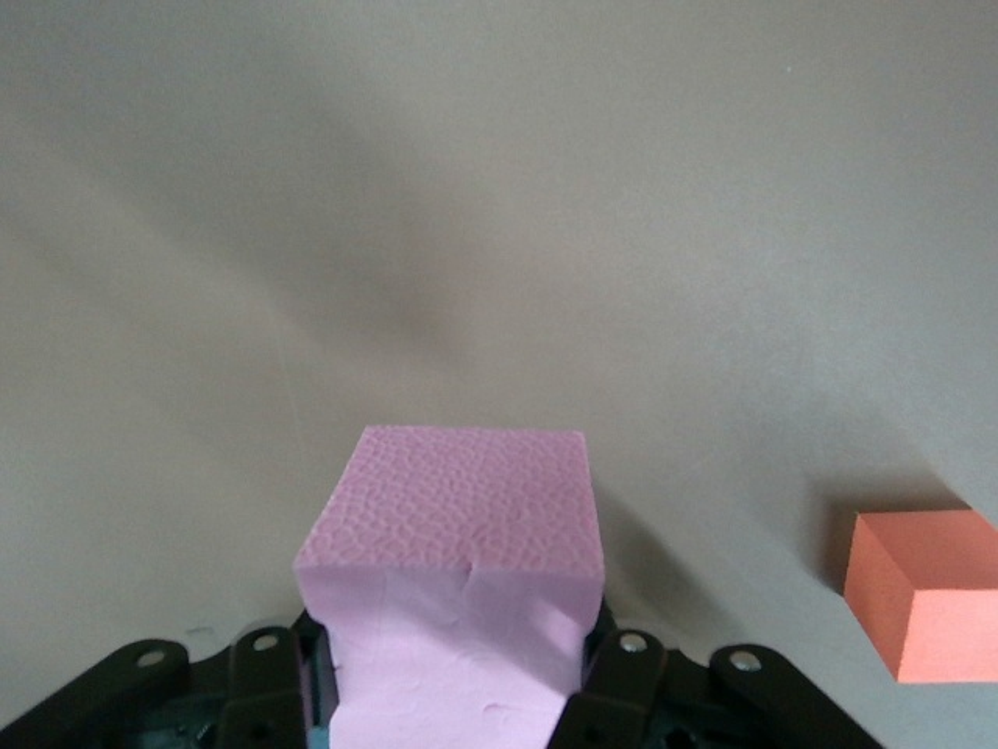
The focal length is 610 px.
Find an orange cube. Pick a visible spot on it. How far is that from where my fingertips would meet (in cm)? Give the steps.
Where the fingertips would meet: pixel (466, 609), depth ≈ 16.4 cm
Orange cube: pixel (928, 593), depth ≈ 27.8 cm
Forward = object depth − fingertip depth = 27.8 − 16.4 = 11.4 cm
Right of the fingertips ≈ 20.8 cm
Down from the fingertips ≈ 3.7 cm
Distance = √(forward² + right² + down²) = √(11.4² + 20.8² + 3.7²) = 24.0 cm
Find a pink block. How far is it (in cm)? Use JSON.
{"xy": [454, 564], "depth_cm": 11.6}
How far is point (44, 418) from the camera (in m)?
0.338
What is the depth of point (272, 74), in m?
0.263
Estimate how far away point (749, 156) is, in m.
0.265
